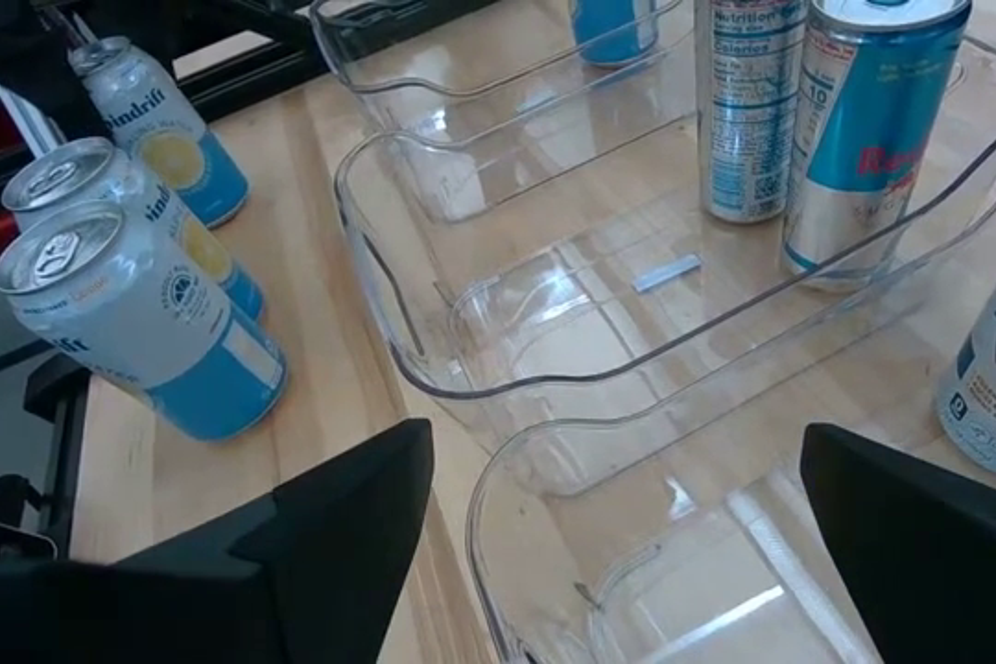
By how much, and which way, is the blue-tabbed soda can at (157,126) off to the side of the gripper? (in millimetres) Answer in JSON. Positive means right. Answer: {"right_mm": -270}
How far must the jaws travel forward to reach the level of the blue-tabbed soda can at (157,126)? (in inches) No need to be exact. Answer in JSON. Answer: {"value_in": 12}
